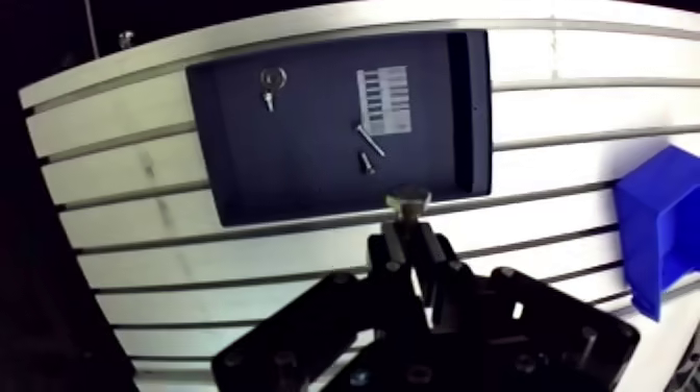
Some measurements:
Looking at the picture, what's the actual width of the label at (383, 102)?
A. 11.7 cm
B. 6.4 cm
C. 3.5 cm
C
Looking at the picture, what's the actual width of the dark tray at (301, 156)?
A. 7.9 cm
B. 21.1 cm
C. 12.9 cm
C
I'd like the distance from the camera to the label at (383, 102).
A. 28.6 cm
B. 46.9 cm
A
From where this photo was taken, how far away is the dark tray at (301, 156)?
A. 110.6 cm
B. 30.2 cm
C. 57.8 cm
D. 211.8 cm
B
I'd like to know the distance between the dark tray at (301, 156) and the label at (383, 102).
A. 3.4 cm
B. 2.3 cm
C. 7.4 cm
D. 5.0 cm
C
